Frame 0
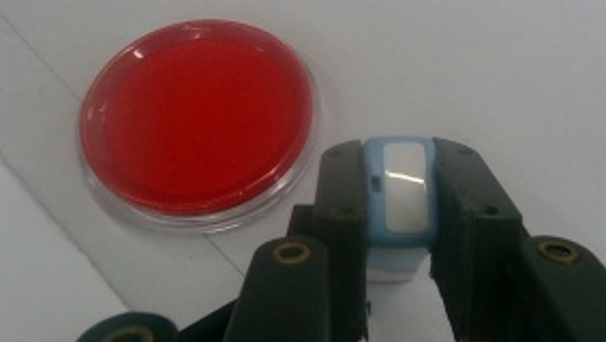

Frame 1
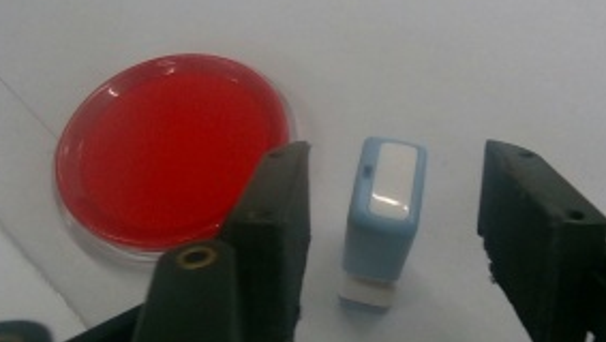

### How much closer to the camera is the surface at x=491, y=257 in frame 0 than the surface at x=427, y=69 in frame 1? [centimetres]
11.4 centimeters

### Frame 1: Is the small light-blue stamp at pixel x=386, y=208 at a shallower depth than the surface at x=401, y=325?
Yes

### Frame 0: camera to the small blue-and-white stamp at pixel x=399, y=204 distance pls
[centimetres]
9.0 centimeters

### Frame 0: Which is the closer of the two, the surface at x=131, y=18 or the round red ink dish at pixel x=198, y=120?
The round red ink dish at pixel x=198, y=120

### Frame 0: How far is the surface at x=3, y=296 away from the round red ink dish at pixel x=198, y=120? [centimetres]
7.7 centimeters

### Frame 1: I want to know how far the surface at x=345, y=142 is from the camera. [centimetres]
17.2 centimeters

